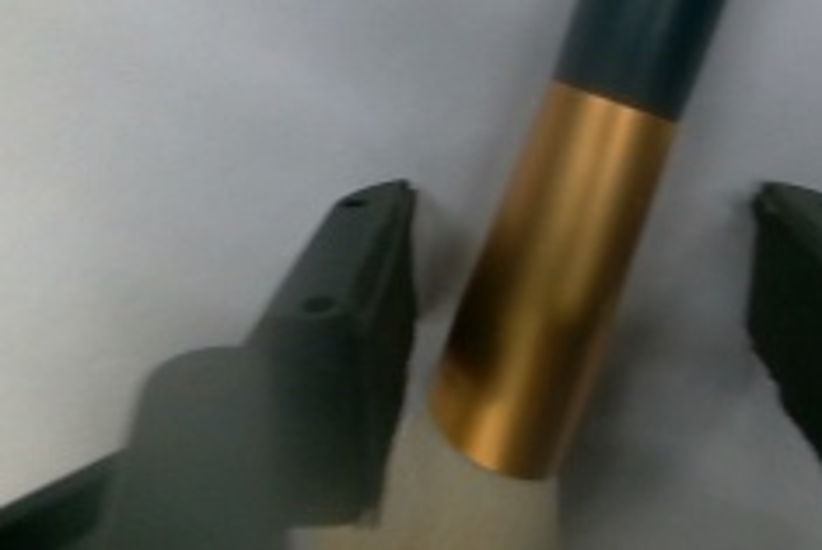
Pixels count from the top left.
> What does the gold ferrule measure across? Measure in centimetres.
1.7cm
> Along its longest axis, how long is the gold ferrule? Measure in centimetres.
4.7cm
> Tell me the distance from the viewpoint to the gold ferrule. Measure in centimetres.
9.1cm
